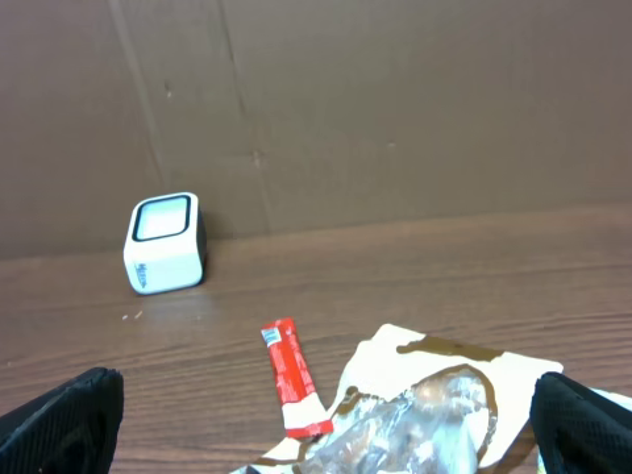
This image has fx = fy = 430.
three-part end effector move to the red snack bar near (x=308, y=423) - left 0.6 inches, down 7.0 inches and forward 5.8 inches
